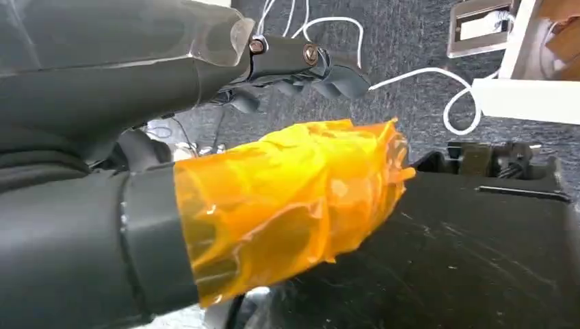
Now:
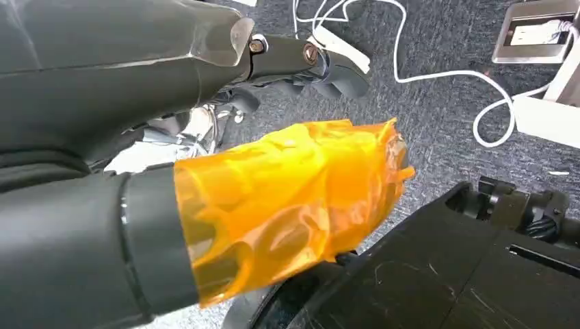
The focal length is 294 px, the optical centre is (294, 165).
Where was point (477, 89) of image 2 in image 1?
[440, 84]
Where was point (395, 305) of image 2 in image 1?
[371, 249]
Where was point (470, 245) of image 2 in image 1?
[441, 192]
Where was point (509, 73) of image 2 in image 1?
[465, 65]
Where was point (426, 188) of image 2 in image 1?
hidden
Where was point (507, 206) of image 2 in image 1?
[473, 157]
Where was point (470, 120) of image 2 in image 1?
[440, 114]
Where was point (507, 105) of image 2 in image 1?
[469, 93]
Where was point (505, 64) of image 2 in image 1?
[460, 57]
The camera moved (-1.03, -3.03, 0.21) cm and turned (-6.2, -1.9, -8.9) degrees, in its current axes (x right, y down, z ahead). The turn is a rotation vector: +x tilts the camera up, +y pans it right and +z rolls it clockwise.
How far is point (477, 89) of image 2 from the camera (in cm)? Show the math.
In image 1: (440, 84)
Lens distortion: small
With the camera's turn undone = (440, 84) rotated by (6.2, 1.9, 8.9) degrees = (471, 73)
Disparity in y = 73 - 89 = -16 px
Pixels from centre = 73 - 165 = -92 px
Depth = (focal length * move down - pixels from centre * move ahead) / disparity = (294 * (-3.03) - (-92) * 0.21) / (-16) = (-890.82 - (-19.32)) / (-16) = -871.5 / (-16) = 54.5 cm
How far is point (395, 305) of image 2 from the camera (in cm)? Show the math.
In image 1: (371, 249)
Lens distortion: small
With the camera's turn undone = (371, 249) rotated by (6.2, 1.9, 8.9) degrees = (368, 227)
Disparity in y = 227 - 305 = -78 px
Pixels from centre = 227 - 165 = 62 px
Depth = (focal length * move down - pixels from centre * move ahead) / disparity = (294 * (-3.03) - 62 * 0.21) / (-78) = (-890.82 - 13.02) / (-78) = -903.84 / (-78) = 11.6 cm
